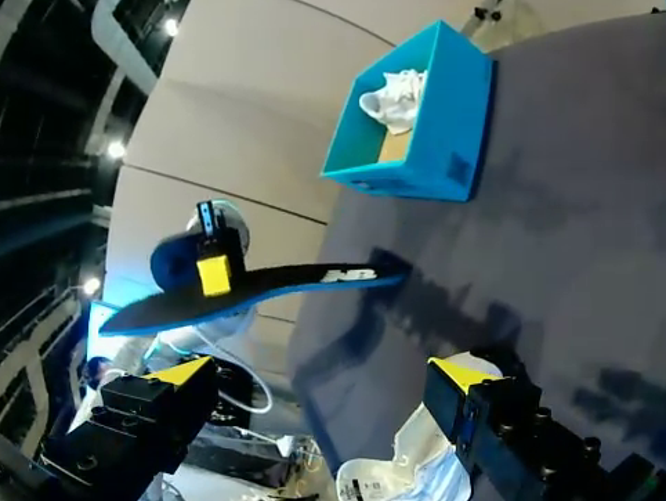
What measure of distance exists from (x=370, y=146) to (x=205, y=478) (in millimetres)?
3307

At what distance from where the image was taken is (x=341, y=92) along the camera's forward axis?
5.890 ft

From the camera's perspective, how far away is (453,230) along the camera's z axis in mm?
455

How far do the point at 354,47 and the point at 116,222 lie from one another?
2.031 m

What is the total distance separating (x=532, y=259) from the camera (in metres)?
0.306

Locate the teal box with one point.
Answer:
(413,140)

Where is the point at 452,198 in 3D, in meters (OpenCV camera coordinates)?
(0.202, -0.088, 0.458)

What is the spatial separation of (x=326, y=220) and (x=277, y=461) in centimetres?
241.9

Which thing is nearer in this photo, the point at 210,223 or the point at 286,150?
the point at 210,223

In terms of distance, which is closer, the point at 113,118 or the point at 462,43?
the point at 462,43

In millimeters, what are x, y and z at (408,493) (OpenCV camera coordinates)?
(88, 269, 232)

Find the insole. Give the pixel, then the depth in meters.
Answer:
(263, 288), 0.214 meters

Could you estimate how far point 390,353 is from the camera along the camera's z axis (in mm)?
513

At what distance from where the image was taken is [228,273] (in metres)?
0.236

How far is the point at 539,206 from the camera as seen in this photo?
1.015ft

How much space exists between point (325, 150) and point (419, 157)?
1644mm

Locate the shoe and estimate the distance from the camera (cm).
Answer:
(413, 487), 23.3 cm

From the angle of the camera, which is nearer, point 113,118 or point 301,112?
point 301,112

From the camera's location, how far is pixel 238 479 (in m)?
2.293

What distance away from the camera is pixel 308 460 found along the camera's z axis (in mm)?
2059
